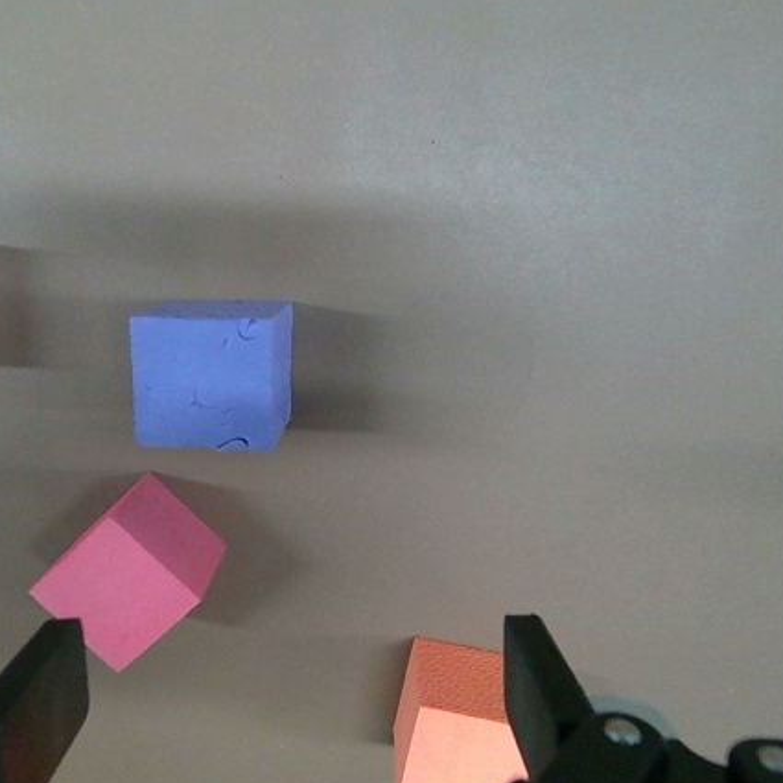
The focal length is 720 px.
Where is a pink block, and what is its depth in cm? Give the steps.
Pixel: (140, 568)
Opposite edges: (88, 530), (178, 620)
Span in the image = √((178 - 88)² + (620 - 530)²) = 127 px
Real span ≈ 5.9 cm
Depth = focal length · real span / span in the image = 720 · 5.9 / 127 = 33.4 cm
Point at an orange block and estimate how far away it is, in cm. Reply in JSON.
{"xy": [459, 759], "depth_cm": 34.2}
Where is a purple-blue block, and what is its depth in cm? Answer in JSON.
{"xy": [210, 356], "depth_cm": 30.6}
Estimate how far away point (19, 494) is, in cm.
38.9
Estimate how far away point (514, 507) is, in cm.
37.5
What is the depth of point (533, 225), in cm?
34.3
